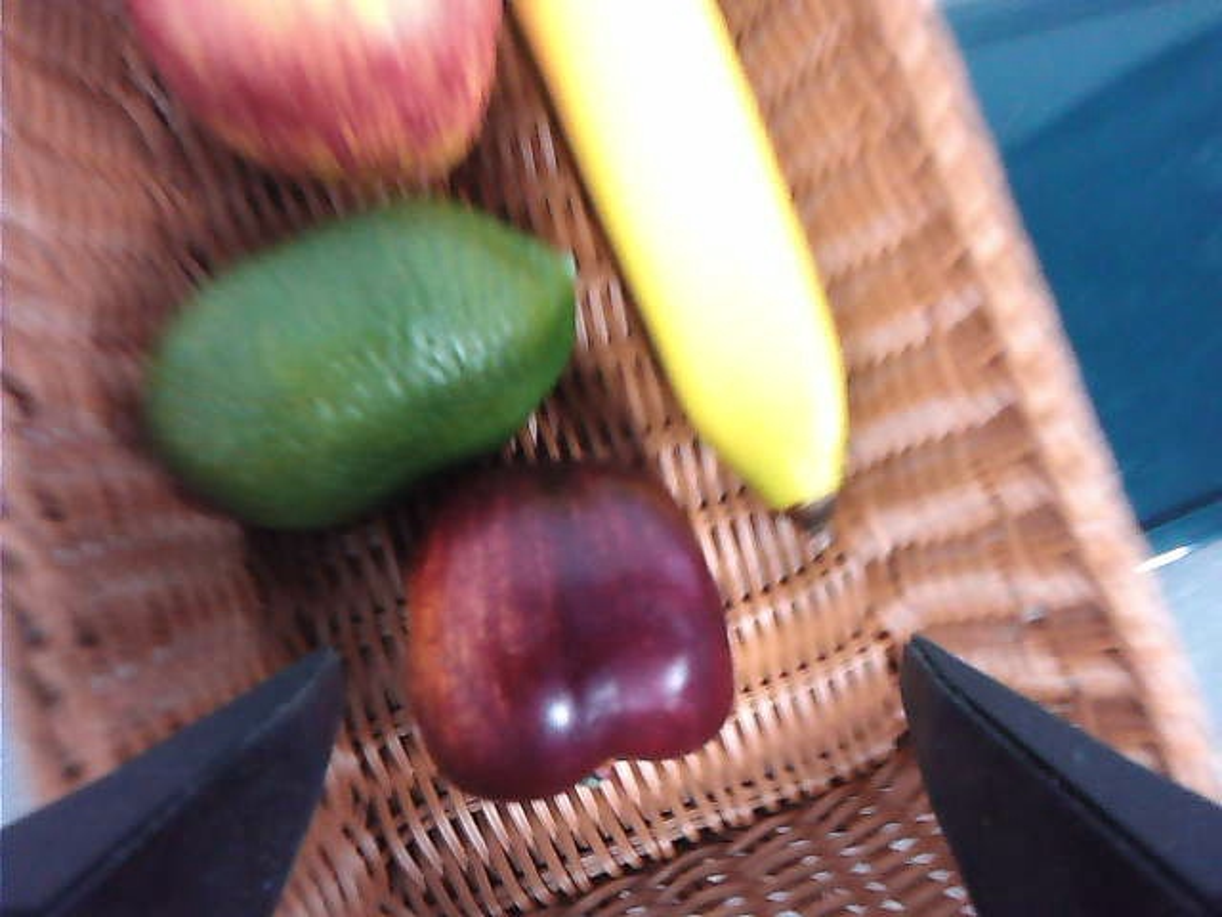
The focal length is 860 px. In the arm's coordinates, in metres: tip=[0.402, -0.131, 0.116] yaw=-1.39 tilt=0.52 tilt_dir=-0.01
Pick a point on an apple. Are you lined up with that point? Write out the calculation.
Apple: at (316, 86)
Spot straight below the gripper: (617, 657)
Gap right in the image ≈ -0.052 m
Gap up in the image ≈ 0.099 m
Image right, in the arm's axes = (cos(yaw), sin(yaw)) = (cos(-1.39), sin(-1.39)) = (0.180, -0.984)
Image up, in the arm's axes = (-sin(yaw), cos(yaw)) = (0.984, 0.180)
Move = gap right × image right + gap up × image up = -0.052 × (0.180, -0.984) + 0.099 × (0.984, 0.180) = (0.088, 0.069) m
Goal = tip + move = (0.402, -0.131) + (0.088, 0.069) = (0.490, -0.062) m
Distance to move = √(0.088² + 0.069²) = 0.112 m
Lined up (within 0.02 m)? 0.112 ≥ 0.02, so no
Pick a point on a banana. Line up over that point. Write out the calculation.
Banana: at (642, 75)
Spot straight below the gripper: (617, 657)
Gap right in the image ≈ 0.007 m
Gap up in the image ≈ 0.113 m
Image right, in the arm's axes = (cos(yaw), sin(yaw)) = (cos(-1.39), sin(-1.39)) = (0.180, -0.984)
Image up, in the arm's axes = (-sin(yaw), cos(yaw)) = (0.984, 0.180)
Move = gap right × image right + gap up × image up = 0.007 × (0.180, -0.984) + 0.113 × (0.984, 0.180) = (0.112, 0.013) m
Goal = tip + move = (0.402, -0.131) + (0.112, 0.013) = (0.514, -0.118) m
Distance to move = √(0.112² + 0.013²) = 0.113 m
Lined up to begin with (within 0.02 m)? 0.113 ≥ 0.02, so no
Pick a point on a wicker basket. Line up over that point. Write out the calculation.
Wicker basket: at (986, 539)
Spot straight below the gripper: (617, 657)
Gap right in the image ≈ 0.081 m
Gap up in the image ≈ 0.022 m
Image right, in the arm's axes = (cos(yaw), sin(yaw)) = (cos(-1.39), sin(-1.39)) = (0.180, -0.984)
Image up, in the arm's axes = (-sin(yaw), cos(yaw)) = (0.984, 0.180)
Move = gap right × image right + gap up × image up = 0.081 × (0.180, -0.984) + 0.022 × (0.984, 0.180) = (0.036, -0.076) m
Goal = tip + move = (0.402, -0.131) + (0.036, -0.076) = (0.438, -0.207) m
Distance to move = √(0.036² + (-0.076)²) = 0.084 m
Lined up to begin with (within 0.02 m)? 0.084 ≥ 0.02, so no
